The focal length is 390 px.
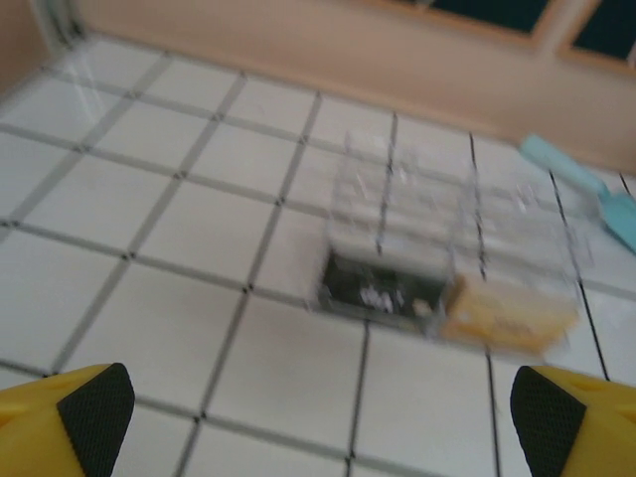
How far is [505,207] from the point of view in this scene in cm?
42.4

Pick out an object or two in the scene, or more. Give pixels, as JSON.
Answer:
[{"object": "clear plastic box", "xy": [447, 224]}]

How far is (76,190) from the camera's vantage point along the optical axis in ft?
1.131

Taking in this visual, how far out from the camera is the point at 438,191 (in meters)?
0.423

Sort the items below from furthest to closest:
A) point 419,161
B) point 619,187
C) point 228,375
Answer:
1. point 619,187
2. point 419,161
3. point 228,375

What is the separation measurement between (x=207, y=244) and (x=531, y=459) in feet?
0.938

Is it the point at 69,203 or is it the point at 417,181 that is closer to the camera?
the point at 69,203

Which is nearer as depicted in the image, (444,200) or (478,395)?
(478,395)

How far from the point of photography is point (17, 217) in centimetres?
31.8

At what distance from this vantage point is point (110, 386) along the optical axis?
85 millimetres

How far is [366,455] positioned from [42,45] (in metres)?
0.602

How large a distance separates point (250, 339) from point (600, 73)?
1.606 feet

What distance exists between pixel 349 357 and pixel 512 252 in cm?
20.6

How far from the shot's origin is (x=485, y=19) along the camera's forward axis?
43.5cm

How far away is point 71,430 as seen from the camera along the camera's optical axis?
0.073 m

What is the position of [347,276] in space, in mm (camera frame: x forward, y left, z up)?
(279, -22, -25)

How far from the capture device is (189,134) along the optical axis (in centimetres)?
41.3

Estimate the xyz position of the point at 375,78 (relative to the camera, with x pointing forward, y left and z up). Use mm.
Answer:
(508, -77, 211)
